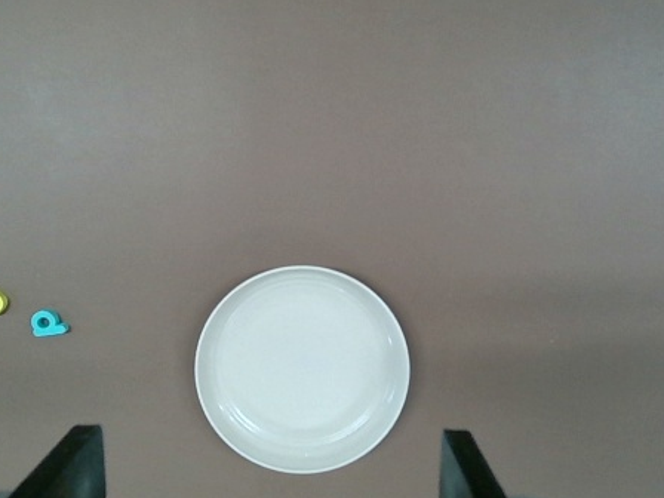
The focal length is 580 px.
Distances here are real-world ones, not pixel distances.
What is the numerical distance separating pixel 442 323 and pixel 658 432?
0.776ft

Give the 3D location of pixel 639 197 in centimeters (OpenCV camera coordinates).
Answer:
(28.5, -4.8, 53.6)

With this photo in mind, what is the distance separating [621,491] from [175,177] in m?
0.527

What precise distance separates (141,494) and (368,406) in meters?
0.244

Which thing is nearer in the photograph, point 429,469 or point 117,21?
point 117,21

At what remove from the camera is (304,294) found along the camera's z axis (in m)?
0.537

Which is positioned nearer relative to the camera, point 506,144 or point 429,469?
point 506,144

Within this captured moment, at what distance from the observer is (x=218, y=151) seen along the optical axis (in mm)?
528

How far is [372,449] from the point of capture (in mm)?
542

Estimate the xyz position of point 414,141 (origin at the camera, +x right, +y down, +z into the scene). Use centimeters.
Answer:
(7.5, -9.9, 52.8)

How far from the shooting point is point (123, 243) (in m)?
0.538

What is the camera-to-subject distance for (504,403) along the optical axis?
55.9cm

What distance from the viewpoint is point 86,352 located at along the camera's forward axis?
551mm

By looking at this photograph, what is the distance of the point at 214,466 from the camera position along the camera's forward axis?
566 mm

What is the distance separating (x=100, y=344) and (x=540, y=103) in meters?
0.473

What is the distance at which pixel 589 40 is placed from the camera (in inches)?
20.39

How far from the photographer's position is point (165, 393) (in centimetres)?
55.6

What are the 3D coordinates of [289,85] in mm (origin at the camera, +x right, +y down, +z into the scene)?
(-39, -150, 521)

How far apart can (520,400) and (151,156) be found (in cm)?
42.1

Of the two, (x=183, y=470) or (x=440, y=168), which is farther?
(x=183, y=470)

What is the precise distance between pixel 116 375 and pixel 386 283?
0.276 m
